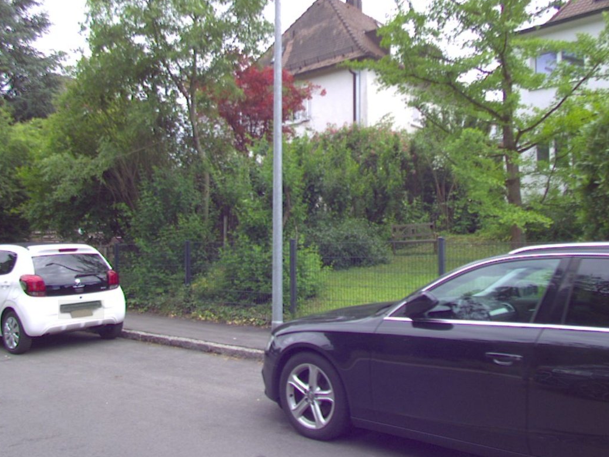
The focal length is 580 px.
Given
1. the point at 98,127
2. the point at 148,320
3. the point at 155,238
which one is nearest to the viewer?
the point at 148,320

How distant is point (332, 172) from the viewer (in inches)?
568

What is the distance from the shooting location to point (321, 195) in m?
14.1

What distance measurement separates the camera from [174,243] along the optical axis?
11785 mm

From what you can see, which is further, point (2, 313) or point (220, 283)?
point (220, 283)

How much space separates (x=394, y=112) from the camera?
25133 millimetres

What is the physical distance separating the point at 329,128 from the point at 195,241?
45.8ft

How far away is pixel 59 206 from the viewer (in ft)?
48.7

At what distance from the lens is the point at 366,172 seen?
64.6 ft

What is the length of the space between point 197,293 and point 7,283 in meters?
3.45

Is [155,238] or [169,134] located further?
[169,134]

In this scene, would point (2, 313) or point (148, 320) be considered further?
point (148, 320)

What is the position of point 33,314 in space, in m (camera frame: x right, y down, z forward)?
(-3.52, 1.08, 7.51)

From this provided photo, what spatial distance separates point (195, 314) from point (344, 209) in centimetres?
572

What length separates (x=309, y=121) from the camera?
25.5 m

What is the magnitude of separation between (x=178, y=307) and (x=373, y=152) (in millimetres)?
10572

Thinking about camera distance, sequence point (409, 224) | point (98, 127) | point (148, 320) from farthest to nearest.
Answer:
point (409, 224) → point (98, 127) → point (148, 320)

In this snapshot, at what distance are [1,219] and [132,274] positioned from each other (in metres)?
9.30

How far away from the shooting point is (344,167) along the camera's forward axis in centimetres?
1487

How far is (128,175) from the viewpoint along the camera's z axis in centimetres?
1618

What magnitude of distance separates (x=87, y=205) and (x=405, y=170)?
10842mm

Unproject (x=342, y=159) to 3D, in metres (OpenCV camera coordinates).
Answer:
(0.95, -1.72, 14.98)

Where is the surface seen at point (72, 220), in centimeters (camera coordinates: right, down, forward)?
(-572, -19, 1431)
